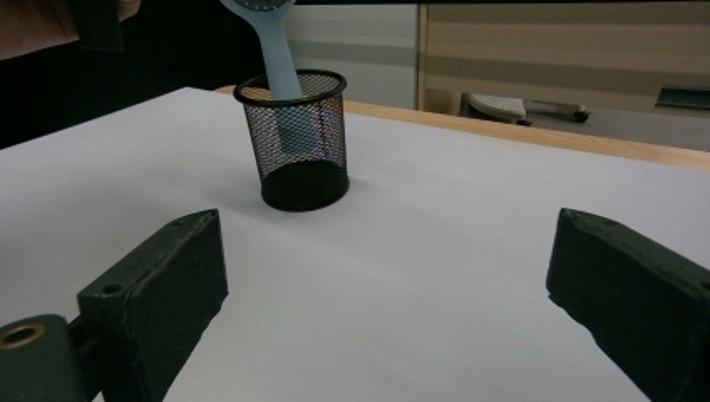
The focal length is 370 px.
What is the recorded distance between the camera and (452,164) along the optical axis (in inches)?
14.36

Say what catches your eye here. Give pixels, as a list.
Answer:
- mesh cup [303,143]

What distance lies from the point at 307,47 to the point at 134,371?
177.7 cm

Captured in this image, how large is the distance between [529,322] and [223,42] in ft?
4.37

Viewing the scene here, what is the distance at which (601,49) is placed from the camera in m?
1.15

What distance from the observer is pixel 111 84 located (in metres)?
0.94

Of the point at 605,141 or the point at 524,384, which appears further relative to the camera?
the point at 605,141

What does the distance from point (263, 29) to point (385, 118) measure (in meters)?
0.28

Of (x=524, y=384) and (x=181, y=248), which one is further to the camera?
(x=524, y=384)

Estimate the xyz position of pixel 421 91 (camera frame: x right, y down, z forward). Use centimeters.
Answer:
(28.1, -46.0, 153.0)

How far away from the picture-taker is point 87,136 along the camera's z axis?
1.610 feet

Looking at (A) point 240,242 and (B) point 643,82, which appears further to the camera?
(B) point 643,82

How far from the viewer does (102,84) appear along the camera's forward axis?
0.92 metres

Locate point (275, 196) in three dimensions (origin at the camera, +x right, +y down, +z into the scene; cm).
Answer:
(-6.8, -0.3, 31.4)

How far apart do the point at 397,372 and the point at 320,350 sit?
43 millimetres

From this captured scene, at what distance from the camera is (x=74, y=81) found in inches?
34.04

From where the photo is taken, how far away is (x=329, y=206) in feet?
1.04

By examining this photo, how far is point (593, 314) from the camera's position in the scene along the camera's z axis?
8.0cm
